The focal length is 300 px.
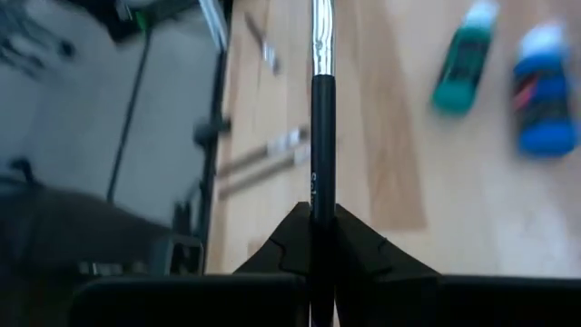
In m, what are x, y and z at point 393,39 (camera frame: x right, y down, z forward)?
(0.114, -0.138, 0.322)

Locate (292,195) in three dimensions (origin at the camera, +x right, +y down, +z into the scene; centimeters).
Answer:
(0.3, 3.3, 31.0)

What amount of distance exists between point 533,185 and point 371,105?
0.152 m

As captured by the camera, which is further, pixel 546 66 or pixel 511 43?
pixel 511 43

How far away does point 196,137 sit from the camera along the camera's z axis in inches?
15.69

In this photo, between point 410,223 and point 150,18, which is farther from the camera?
point 150,18

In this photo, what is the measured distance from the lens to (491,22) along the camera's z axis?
258mm

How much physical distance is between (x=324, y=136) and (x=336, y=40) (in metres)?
0.309

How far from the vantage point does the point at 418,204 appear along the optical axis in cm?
25.4

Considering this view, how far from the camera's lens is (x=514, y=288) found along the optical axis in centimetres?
3.4

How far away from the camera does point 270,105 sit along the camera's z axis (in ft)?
1.207

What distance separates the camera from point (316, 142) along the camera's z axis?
8.8cm

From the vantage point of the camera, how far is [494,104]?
25.5 cm

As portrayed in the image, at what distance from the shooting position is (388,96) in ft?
0.989

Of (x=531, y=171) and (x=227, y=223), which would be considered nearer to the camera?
(x=531, y=171)

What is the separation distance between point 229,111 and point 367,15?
8.21 inches

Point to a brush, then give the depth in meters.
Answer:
(321, 108), 0.086 meters

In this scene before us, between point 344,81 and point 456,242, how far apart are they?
198mm
